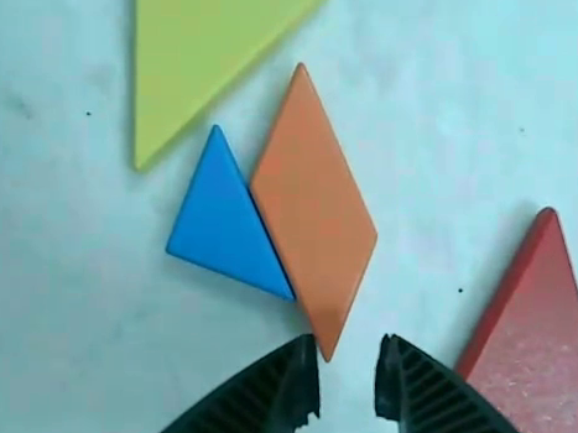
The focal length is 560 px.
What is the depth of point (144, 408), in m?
0.14
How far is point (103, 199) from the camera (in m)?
0.14
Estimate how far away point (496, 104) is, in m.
0.14
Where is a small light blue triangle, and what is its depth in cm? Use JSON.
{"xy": [219, 233], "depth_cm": 13.5}
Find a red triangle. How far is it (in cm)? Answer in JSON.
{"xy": [530, 359], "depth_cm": 13.9}
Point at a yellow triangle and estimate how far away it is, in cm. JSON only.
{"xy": [206, 29], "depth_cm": 13.2}
